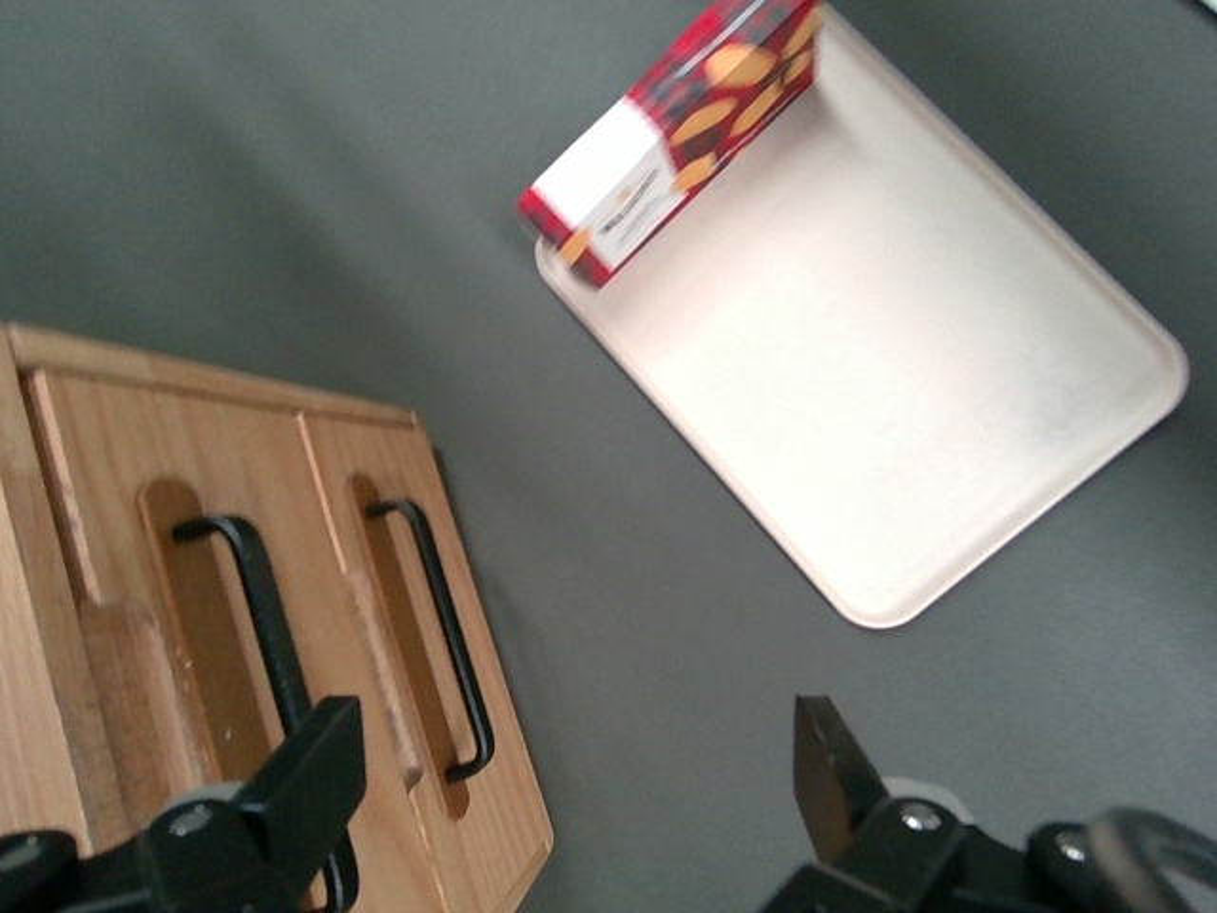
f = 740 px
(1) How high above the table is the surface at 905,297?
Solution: Its height is 0.000 m.
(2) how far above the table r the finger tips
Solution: The drop is 0.379 m.
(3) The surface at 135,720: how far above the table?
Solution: Its height is 0.313 m.
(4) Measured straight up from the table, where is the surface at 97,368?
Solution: It's 0.288 m up.
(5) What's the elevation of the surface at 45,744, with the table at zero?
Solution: Its height is 0.339 m.
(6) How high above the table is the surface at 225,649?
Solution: Its height is 0.267 m.
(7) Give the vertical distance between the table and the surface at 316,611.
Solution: It's 0.201 m up.
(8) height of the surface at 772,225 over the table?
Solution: It's 0.000 m up.
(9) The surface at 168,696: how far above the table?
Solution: It's 0.298 m up.
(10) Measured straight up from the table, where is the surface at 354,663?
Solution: Its height is 0.182 m.
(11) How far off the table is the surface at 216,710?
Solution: It's 0.281 m up.
